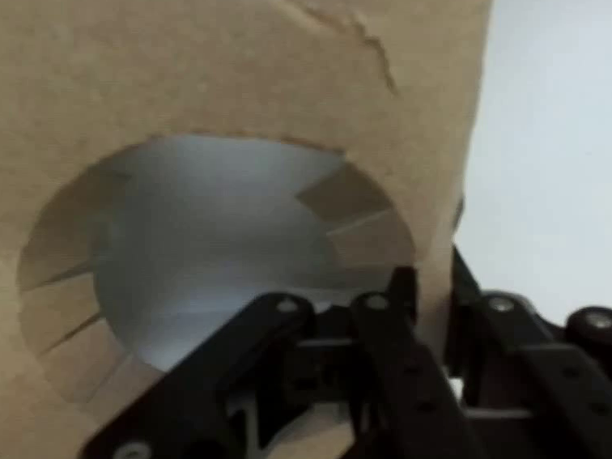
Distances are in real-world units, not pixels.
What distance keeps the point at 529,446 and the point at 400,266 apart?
6.0cm

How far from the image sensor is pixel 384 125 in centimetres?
11.6

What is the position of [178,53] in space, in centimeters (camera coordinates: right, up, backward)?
(-2.2, 3.1, -10.3)

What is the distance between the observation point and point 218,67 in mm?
106

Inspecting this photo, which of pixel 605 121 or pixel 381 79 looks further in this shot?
pixel 605 121

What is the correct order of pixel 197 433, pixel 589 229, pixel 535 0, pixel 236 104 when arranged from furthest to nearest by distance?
pixel 535 0 > pixel 589 229 > pixel 236 104 > pixel 197 433

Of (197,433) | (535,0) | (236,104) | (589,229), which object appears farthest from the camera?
(535,0)

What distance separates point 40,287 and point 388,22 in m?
0.094

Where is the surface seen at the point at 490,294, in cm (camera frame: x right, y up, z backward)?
(4.1, -1.4, -13.1)

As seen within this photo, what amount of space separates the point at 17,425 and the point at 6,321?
32 millimetres

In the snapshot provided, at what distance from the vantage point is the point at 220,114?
111 mm

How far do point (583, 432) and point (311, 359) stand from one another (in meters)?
0.048

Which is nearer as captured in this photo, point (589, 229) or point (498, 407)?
point (498, 407)

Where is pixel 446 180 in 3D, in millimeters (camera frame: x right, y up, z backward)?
(30, 11, -126)

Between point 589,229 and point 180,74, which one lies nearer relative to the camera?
point 180,74

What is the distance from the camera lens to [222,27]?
10.1 centimetres

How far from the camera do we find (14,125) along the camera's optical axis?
0.107 m

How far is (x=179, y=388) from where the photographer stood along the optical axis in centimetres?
9.9

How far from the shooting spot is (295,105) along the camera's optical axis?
0.112 m

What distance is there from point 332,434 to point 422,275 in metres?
0.041

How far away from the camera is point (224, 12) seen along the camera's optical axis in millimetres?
100

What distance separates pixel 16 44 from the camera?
0.099m

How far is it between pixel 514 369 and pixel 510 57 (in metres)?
0.365
